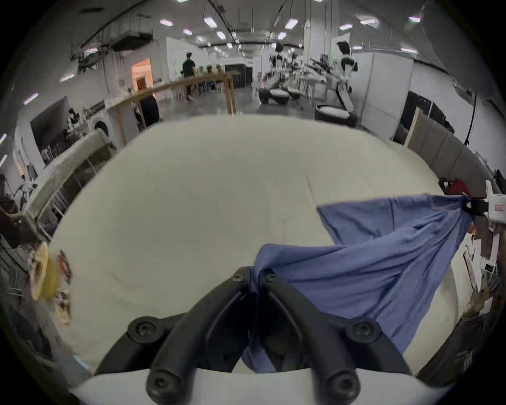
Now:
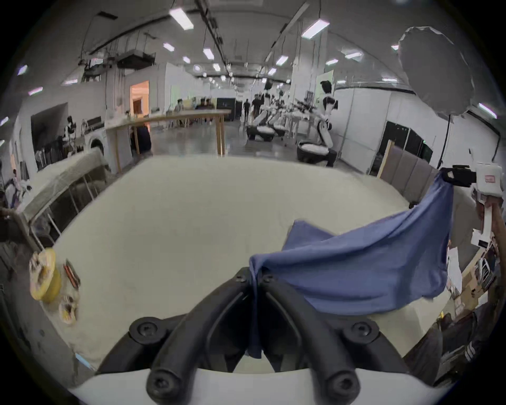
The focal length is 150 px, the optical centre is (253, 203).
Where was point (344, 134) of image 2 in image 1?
[364, 100]
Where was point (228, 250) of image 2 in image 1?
[237, 223]
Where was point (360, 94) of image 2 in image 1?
[380, 59]
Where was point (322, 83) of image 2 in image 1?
[339, 44]
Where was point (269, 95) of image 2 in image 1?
[281, 57]
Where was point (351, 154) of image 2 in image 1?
[373, 120]
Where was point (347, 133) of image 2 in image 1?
[367, 99]
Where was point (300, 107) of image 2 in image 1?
[316, 68]
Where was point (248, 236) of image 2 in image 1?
[264, 204]
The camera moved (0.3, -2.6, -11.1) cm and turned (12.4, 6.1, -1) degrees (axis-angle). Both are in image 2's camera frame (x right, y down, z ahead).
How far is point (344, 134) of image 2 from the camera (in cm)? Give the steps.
Same point in image 1: (364, 100)
Lens distortion: too large to triangulate
Depth by eye ≈ 280.1 cm
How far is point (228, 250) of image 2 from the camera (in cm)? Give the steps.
Same point in image 1: (237, 223)
Lens distortion: small
Without the rotation = (237, 223) rotated by (-12.4, -6.1, 1) degrees = (219, 258)
Parallax in x = 219 − 228 = -9 px, too small to triangulate
Depth by eye ≈ 37.3 cm
